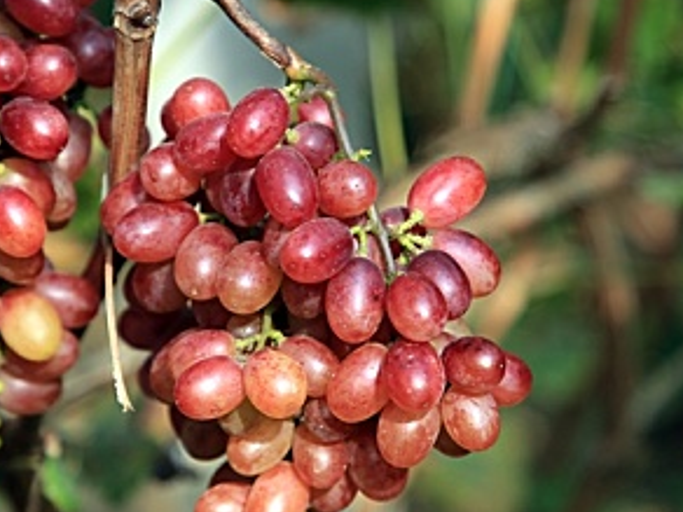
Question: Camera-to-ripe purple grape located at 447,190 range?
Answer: 22 inches

